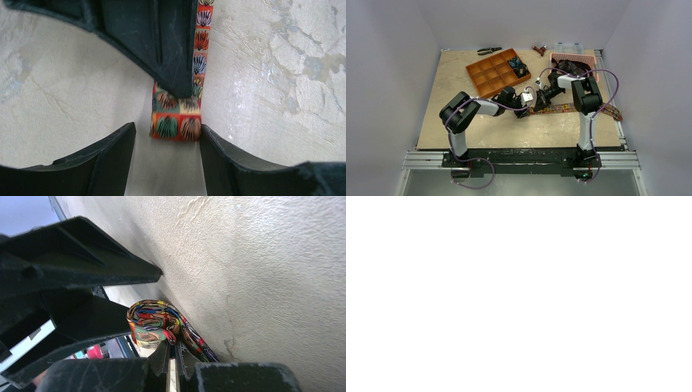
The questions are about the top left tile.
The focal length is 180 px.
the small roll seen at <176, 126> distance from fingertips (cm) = 1.6
